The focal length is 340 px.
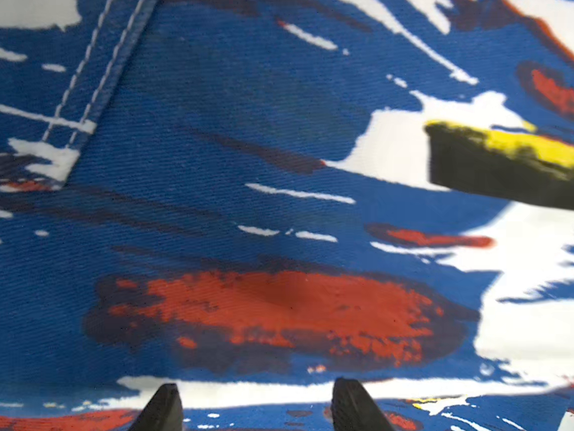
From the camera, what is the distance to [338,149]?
0.328ft

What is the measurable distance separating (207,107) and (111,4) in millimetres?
28

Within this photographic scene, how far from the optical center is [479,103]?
10.6 centimetres

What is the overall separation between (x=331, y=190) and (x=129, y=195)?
62 mm

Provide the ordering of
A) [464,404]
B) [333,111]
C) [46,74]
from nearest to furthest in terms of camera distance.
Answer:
1. [46,74]
2. [333,111]
3. [464,404]

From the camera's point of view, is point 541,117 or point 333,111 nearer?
point 333,111

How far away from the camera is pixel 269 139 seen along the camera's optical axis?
0.09 metres

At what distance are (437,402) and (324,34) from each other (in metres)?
0.19

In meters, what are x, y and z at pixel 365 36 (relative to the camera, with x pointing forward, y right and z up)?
(0.084, 0.019, 0.041)

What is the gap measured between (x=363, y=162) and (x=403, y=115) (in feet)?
0.05

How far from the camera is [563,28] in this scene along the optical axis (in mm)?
102

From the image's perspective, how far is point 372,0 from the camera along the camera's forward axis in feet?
0.27

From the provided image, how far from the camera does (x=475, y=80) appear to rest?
0.10 meters

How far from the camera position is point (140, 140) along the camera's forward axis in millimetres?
85

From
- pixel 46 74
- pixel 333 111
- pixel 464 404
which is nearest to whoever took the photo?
pixel 46 74

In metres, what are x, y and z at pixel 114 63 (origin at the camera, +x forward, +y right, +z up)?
(0.073, -0.040, 0.033)

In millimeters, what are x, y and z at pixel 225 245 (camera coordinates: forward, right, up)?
(111, -21, -9)

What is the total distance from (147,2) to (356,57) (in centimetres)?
5.1

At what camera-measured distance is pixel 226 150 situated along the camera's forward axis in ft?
0.29

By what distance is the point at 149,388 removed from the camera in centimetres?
12.7

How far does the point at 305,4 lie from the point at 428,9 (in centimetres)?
3.2

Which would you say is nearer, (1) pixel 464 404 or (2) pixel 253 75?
(2) pixel 253 75
